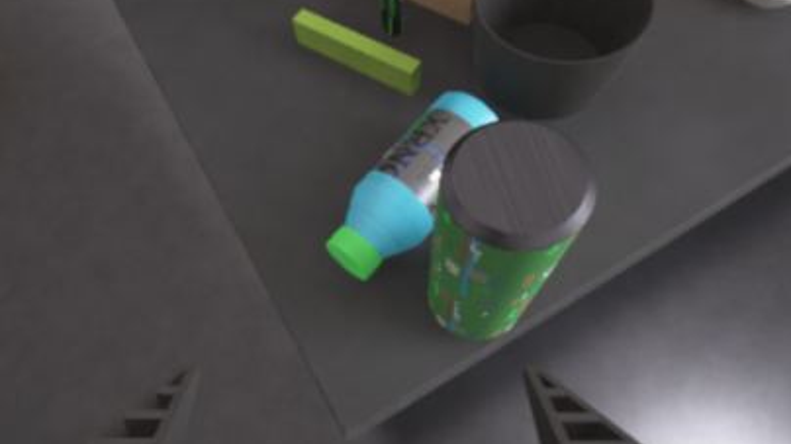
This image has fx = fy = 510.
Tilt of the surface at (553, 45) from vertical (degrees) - 90 deg
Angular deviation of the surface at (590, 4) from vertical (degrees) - 9 deg
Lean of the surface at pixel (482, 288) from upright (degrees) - 0 deg
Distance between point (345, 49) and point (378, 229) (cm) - 16 centimeters
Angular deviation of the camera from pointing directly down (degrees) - 26 deg
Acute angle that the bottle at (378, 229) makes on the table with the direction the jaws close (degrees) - 50 deg
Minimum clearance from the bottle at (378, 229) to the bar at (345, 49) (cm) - 3 centimeters
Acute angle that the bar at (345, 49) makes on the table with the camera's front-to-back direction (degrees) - 54 deg
